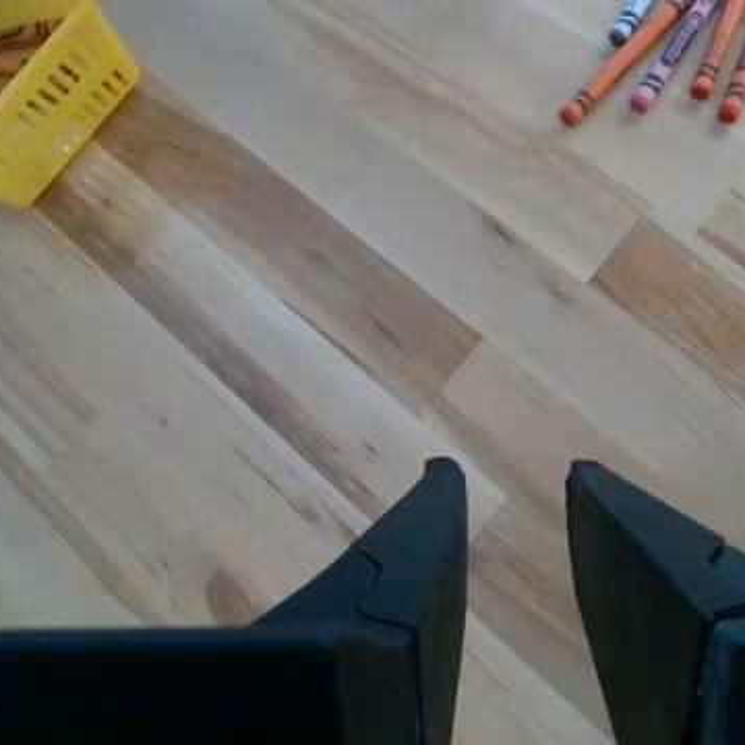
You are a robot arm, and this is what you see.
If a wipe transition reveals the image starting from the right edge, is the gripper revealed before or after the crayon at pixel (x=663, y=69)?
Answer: after
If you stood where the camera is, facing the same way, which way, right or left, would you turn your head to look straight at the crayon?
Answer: right
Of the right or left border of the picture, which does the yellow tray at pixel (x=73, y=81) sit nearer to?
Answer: left
